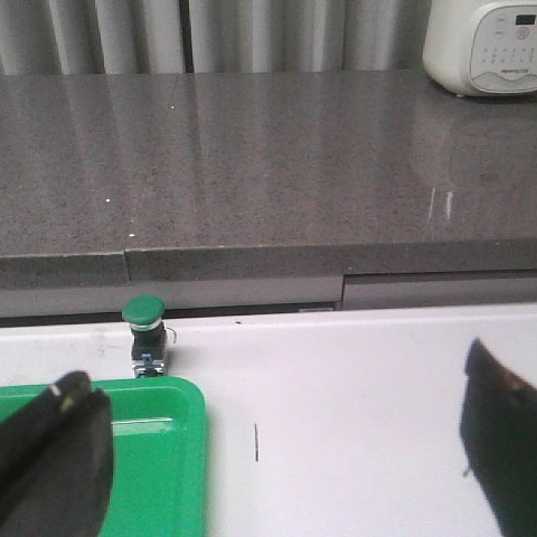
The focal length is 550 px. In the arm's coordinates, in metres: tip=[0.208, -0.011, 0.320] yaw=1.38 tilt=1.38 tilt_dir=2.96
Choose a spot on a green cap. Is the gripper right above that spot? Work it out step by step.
Green cap: at (143, 310)
Where the gripper would land: below the image
Error right in the image ≈ -0.134 m
Error up in the image ≈ 0.323 m
Image right, in the arm's axes = (cos(yaw), sin(yaw)) = (cos(1.38), sin(1.38)) = (0.190, 0.982)
Image up, in the arm's axes = (-sin(yaw), cos(yaw)) = (-0.982, 0.190)
Move = error right × image right + error up × image up = -0.134 × (0.190, 0.982) + 0.323 × (-0.982, 0.190) = (-0.343, -0.070) m
New position = tip + move = (0.208, -0.011) + (-0.343, -0.070) = (-0.135, -0.081) m
Length of the move = √((-0.343)² + (-0.070)²) = 0.350 m
Lined up (within 0.02 m)? 0.350 ≥ 0.02, so no
